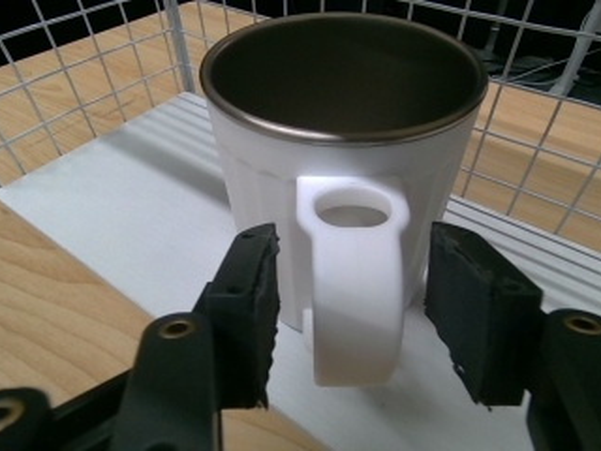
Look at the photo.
Relative to the camera, is the mug at (340, 121) nearer than the point at (47, 275)? Reply YES or NO.
YES
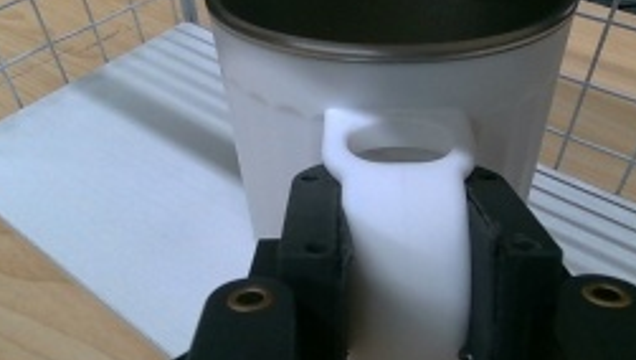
Relative to the camera, is the white mug at (394, 79) nearer than the point at (11, 270)? Reply YES or NO.
YES
